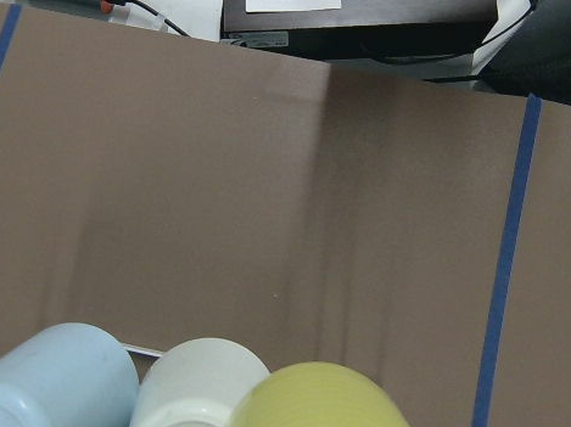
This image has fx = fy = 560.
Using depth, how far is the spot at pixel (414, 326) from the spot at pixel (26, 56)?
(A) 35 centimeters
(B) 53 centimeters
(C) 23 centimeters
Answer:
(A) 35 centimeters
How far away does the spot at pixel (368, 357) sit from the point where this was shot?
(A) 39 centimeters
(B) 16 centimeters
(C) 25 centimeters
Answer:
(A) 39 centimeters
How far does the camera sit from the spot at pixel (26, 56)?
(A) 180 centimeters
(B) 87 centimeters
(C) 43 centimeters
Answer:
(C) 43 centimeters
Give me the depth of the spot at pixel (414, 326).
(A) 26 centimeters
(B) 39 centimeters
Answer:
(B) 39 centimeters
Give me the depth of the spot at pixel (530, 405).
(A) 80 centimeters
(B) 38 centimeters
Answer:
(B) 38 centimeters
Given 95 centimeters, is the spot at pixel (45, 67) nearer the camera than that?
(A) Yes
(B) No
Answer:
(A) Yes
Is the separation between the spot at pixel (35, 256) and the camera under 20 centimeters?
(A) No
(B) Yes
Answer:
(A) No
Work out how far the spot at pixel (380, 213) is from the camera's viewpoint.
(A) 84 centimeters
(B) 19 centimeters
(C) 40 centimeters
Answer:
(C) 40 centimeters
